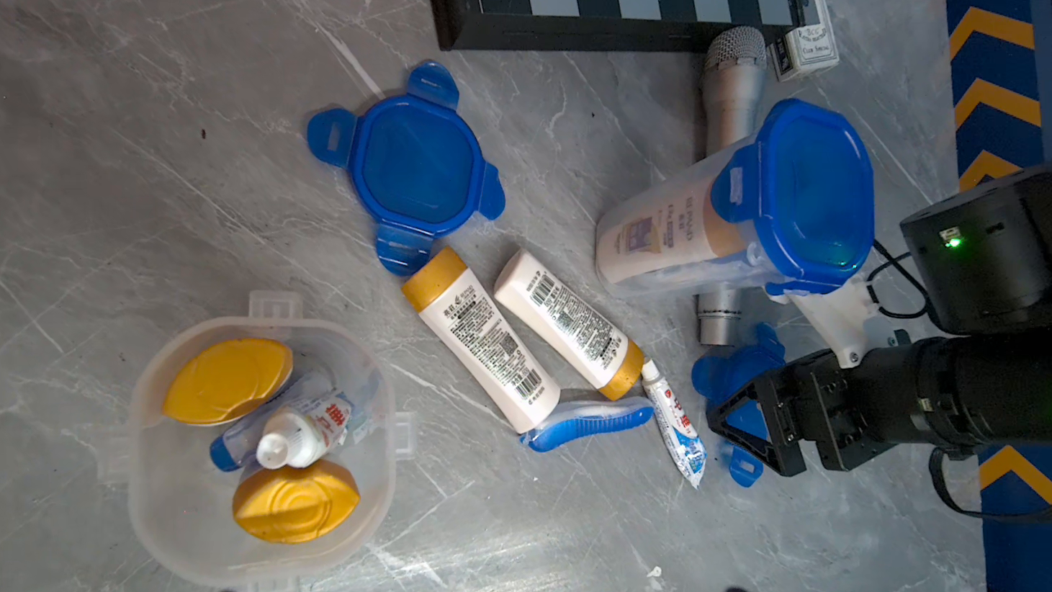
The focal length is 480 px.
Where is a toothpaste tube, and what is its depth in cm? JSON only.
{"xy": [677, 418], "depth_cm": 36.5}
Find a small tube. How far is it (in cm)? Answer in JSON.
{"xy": [301, 434], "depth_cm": 16.3}
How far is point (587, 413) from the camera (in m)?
0.339
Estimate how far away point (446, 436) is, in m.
0.314
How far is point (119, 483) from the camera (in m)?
0.246
